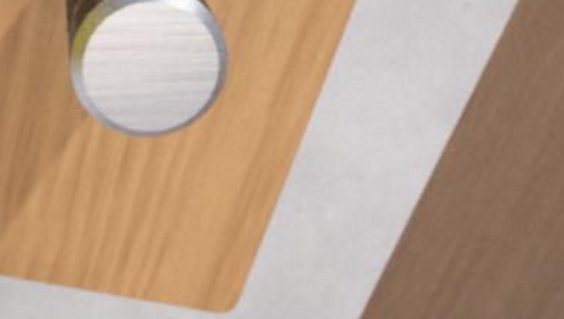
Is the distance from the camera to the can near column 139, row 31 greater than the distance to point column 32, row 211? No
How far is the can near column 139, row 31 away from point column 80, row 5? About 31 mm
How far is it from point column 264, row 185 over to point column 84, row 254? About 104 mm
